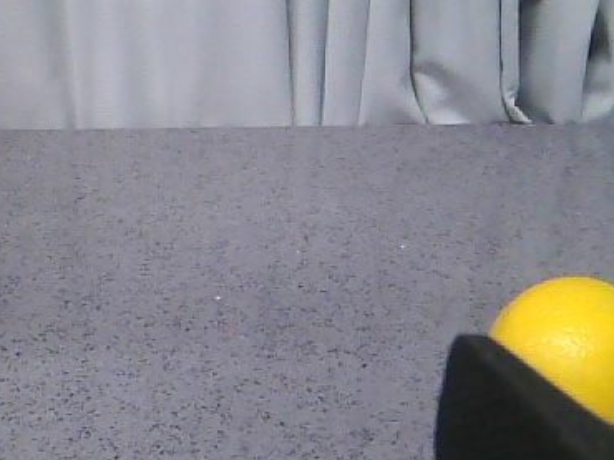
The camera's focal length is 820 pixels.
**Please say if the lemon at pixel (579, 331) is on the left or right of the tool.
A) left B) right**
B) right

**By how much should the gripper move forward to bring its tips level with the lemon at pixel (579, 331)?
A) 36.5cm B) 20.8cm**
B) 20.8cm

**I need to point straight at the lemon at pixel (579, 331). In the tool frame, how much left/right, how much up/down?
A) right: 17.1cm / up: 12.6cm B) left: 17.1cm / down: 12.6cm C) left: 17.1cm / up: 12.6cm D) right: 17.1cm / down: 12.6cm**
D) right: 17.1cm / down: 12.6cm

